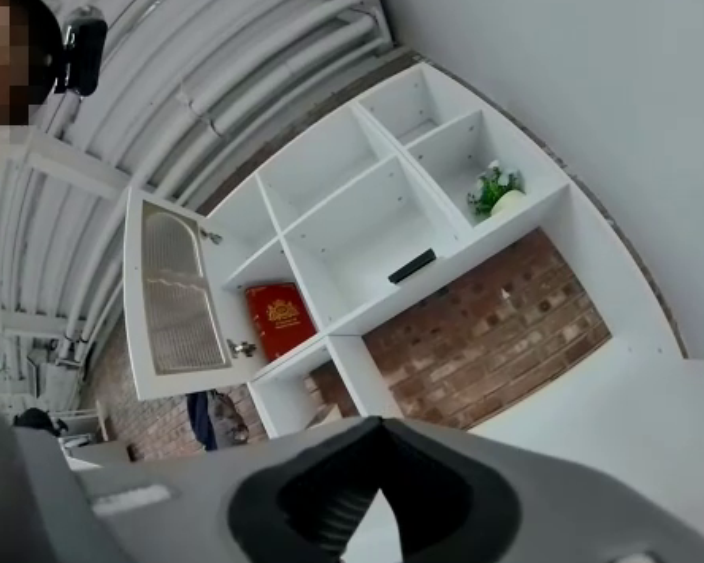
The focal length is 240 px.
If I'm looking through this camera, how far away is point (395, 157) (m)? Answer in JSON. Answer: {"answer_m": 0.642}
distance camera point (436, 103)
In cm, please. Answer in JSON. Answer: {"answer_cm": 79.1}
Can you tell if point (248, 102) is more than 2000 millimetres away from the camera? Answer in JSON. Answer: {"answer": false}
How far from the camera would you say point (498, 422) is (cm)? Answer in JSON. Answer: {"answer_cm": 57.6}
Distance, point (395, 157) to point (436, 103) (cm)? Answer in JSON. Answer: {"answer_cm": 41.8}
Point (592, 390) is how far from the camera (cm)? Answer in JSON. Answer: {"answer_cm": 44.9}
